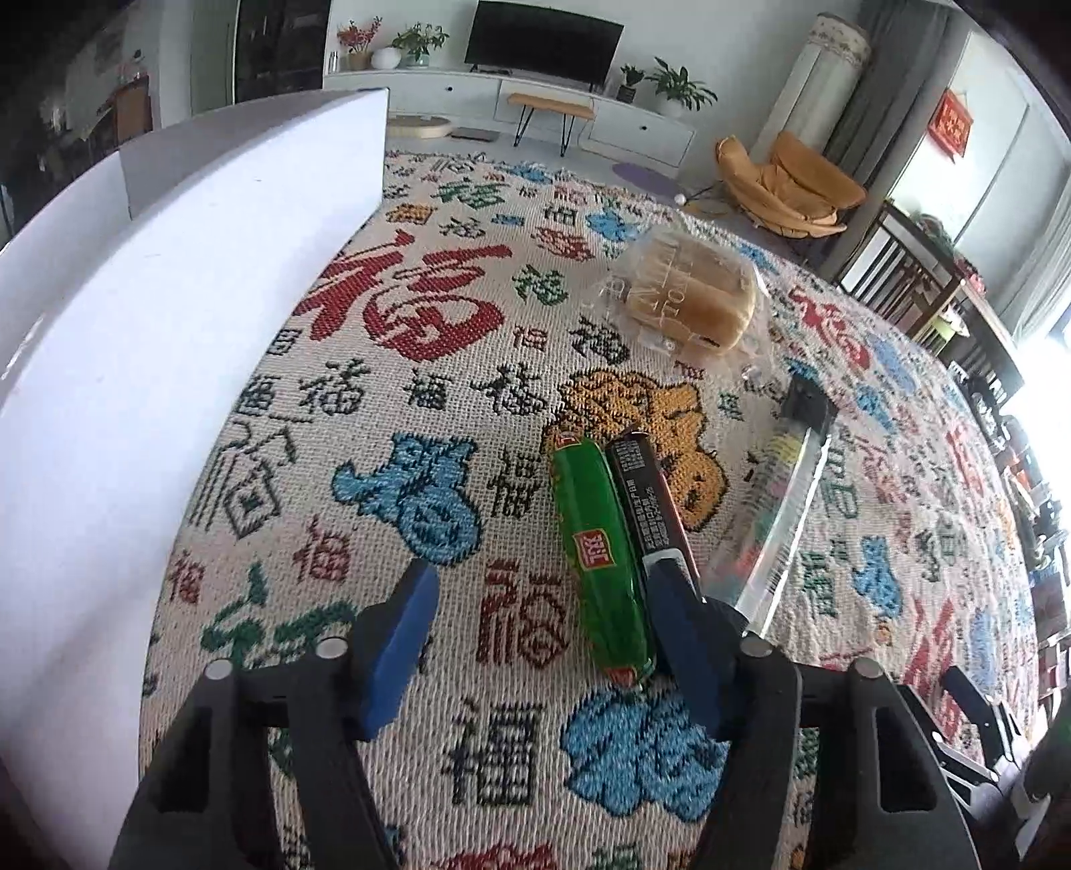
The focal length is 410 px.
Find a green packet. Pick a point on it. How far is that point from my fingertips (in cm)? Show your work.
Where the fingertips would meet: at (540, 567), depth ~ 13.1 cm
Green packet: at (596, 545), depth ~ 13.6 cm
Forward = object depth - fingertip depth = 13.6 - 13.1 = 0.5 cm
Right of the fingertips ~ 1.9 cm
Down from the fingertips ~ -0.6 cm
Total distance = sqrt(forward**2 + right**2 + down**2) = sqrt(0.5**2 + 1.9**2 + (-0.6)**2) = 2.1 cm
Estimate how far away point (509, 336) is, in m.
0.207
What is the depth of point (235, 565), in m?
0.118
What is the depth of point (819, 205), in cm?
130.7
